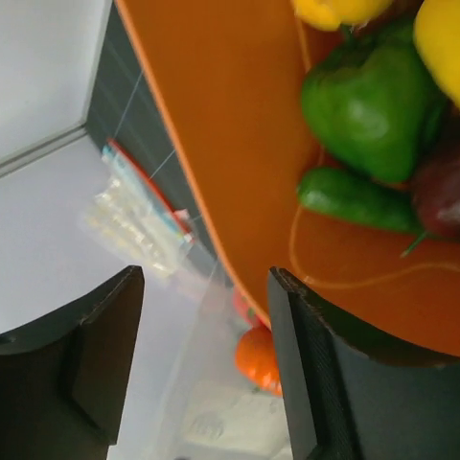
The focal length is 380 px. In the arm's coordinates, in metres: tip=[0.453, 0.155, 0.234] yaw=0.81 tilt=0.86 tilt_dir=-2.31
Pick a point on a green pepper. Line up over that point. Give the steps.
Green pepper: pixel (368, 101)
Where the gripper would land: (386, 143)
Offset right in the image ≈ -0.015 m
Offset up in the image ≈ 0.020 m
Image right, in the arm's axes = (cos(yaw), sin(yaw)) = (cos(0.81), sin(0.81)) = (0.689, 0.724)
Image up, in the arm's axes = (-sin(yaw), cos(yaw)) = (-0.724, 0.689)
Move = offset right × image right + offset up × image up = -0.015 × (0.689, 0.724) + 0.020 × (-0.724, 0.689) = (-0.025, 0.003) m
Goal = tip + move = (0.453, 0.155) + (-0.025, 0.003) = (0.428, 0.158) m
Length of the move = √((-0.025)² + 0.003²) = 0.025 m
Already lined up (within 0.02 m)? 0.025 ≥ 0.02, so no
